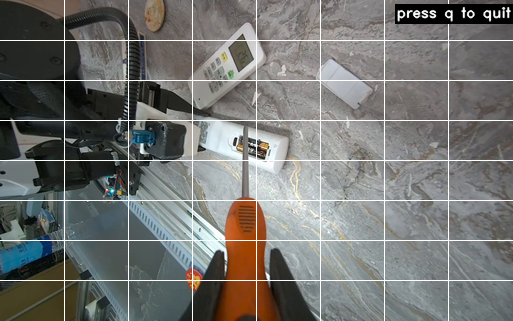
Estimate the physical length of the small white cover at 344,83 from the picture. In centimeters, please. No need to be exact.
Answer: 6
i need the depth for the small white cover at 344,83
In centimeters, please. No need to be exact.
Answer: 21
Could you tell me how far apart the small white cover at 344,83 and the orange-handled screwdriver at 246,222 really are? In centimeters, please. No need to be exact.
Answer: 20
